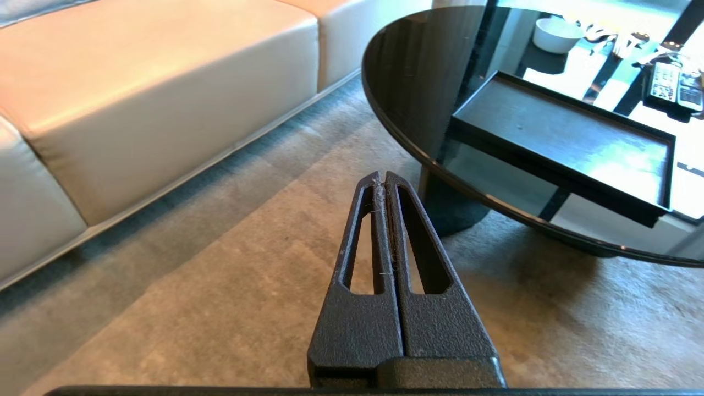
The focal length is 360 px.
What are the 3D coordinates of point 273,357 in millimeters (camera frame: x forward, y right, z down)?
(781, -177, 330)

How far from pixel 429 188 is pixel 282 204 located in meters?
0.455

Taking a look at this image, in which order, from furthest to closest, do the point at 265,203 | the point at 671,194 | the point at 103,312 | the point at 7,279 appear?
the point at 265,203, the point at 103,312, the point at 7,279, the point at 671,194

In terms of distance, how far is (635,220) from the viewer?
1.711 feet

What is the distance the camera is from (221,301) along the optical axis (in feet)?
2.799

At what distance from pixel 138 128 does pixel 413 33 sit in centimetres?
69.6

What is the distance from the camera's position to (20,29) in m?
0.809

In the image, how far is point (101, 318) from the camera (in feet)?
2.679

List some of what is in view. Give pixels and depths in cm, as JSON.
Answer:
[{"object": "tray", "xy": [561, 138], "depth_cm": 63.9}]

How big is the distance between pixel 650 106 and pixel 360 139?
85.1cm

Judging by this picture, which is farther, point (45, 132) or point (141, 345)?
point (141, 345)

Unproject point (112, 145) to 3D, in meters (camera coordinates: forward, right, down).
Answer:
(0.719, -0.491, -0.123)

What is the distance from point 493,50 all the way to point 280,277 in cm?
78.6

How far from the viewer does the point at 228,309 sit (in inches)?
33.12

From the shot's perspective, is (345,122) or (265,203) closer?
(265,203)

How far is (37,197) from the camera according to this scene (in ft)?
2.188

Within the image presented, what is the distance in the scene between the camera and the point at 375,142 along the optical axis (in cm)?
134.5

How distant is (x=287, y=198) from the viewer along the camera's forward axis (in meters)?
1.128
